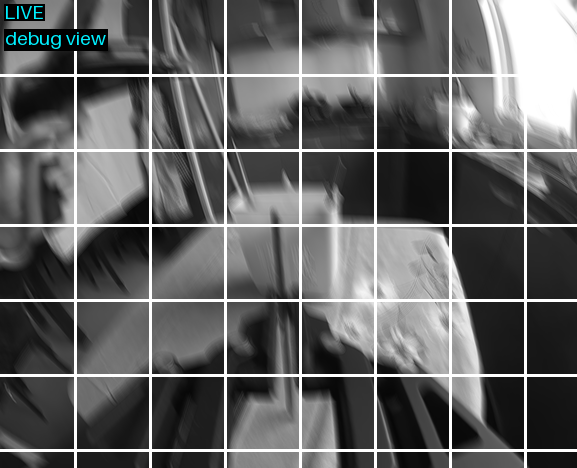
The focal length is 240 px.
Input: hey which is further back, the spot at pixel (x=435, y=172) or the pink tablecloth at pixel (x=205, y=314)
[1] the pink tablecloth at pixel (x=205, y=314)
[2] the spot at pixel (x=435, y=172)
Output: [2] the spot at pixel (x=435, y=172)
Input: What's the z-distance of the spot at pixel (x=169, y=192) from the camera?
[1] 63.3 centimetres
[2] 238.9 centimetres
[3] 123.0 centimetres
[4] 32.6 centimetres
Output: [3] 123.0 centimetres
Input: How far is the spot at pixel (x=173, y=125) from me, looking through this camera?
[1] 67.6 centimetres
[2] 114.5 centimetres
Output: [2] 114.5 centimetres
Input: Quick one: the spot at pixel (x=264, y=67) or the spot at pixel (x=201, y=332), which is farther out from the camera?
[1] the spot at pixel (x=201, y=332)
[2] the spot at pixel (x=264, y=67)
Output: [2] the spot at pixel (x=264, y=67)
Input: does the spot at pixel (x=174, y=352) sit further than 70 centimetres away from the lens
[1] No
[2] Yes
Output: [1] No
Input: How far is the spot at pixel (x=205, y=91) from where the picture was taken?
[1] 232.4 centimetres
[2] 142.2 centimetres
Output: [2] 142.2 centimetres
